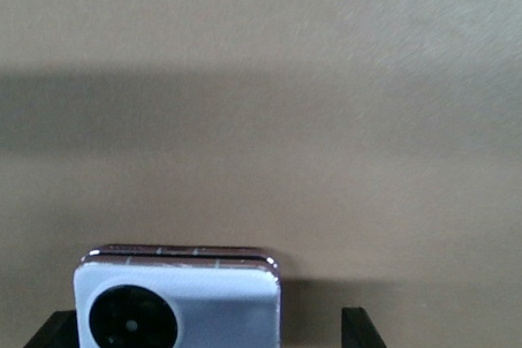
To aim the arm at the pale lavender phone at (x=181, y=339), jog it 0.9 cm left and 0.2 cm down.
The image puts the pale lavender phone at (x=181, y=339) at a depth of 15.1 cm.
